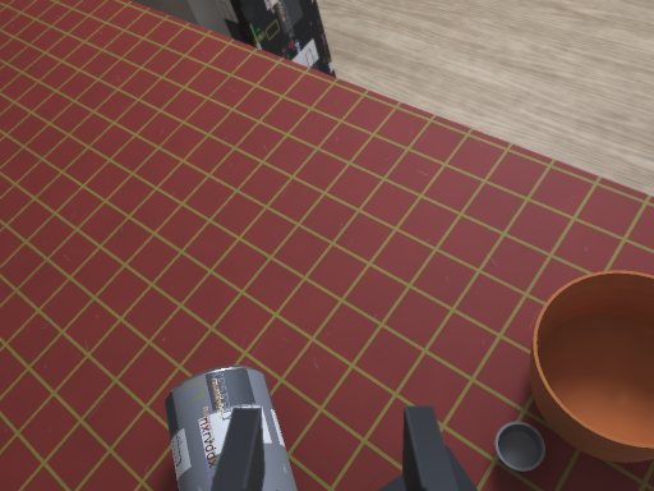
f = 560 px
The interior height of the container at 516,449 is 0.013 m.
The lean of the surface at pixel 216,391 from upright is 73 degrees.
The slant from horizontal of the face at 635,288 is 88 degrees.
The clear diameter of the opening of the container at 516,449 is 0.027 m.
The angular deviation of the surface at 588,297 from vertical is 3 degrees.
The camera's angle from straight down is 34 degrees.
